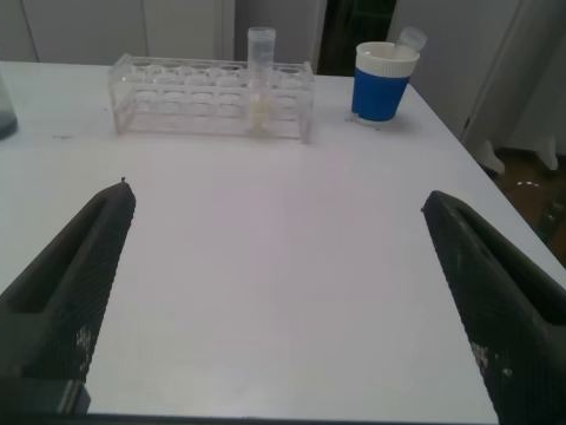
depth at the spot at (323, 319):
27.2 centimetres
depth at the spot at (435, 25):
143.4 centimetres
depth at the spot at (151, 281):
28.2 centimetres
depth at the spot at (239, 128):
47.8 centimetres
depth at the spot at (384, 30):
252.3 centimetres
